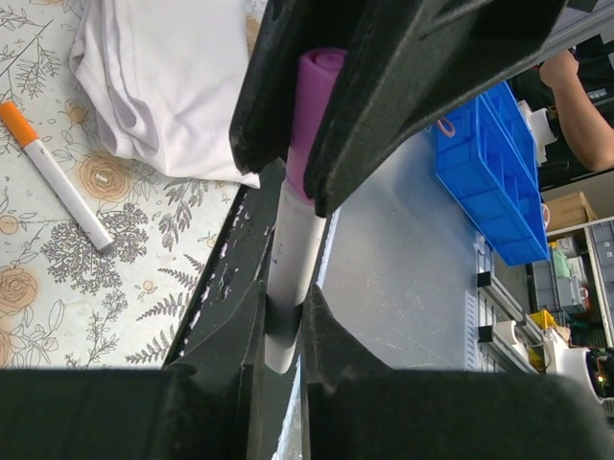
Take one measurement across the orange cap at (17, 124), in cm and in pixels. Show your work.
True span ≈ 3.1 cm
Opposite edges: (2, 103), (30, 142)
Span in the image = √((30 - 2)² + (142 - 103)²) = 48 px
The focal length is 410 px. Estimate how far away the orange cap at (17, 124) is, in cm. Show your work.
Distance = focal length · true span / span in the image = 410 · 3.1 / 48 = 26.5 cm
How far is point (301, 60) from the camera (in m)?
0.077
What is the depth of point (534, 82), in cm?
140.2
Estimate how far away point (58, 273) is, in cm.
27.9
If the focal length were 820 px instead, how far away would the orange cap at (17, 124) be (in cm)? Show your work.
Distance = focal length · true span / span in the image = 820 · 3.1 / 48 = 53.0 cm
